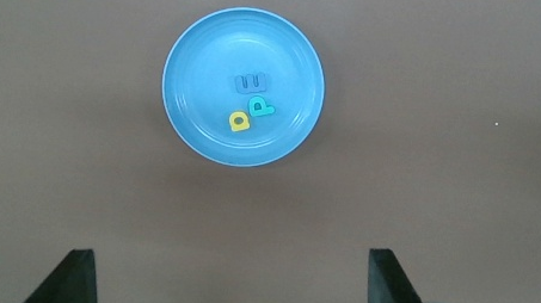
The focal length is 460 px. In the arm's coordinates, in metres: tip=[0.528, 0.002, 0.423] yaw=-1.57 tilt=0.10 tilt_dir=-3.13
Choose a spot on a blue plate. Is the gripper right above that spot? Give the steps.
Blue plate: pixel (244, 84)
Spot straight below the gripper: (254, 70)
Gap right in the picture ≈ -0.013 m
Gap up in the picture ≈ -0.017 m
Picture right, in the arm's axes = (cos(yaw), sin(yaw)) = (cos(-1.57), sin(-1.57)) = (0.001, -1.000)
Picture up, in the arm's axes = (-sin(yaw), cos(yaw)) = (1.000, 0.001)
Move = gap right · picture right + gap up · picture up = -0.013 · (0.001, -1.000) + (-0.017) · (1.000, 0.001) = (-0.017, 0.013) m
Target = tip + move = (0.528, 0.002) + (-0.017, 0.013) = (0.511, 0.015) m
Length of the move = √((-0.017)² + 0.013²) = 0.021 m
Lined up (within 0.02 m)? 0.021 ≥ 0.02, so no
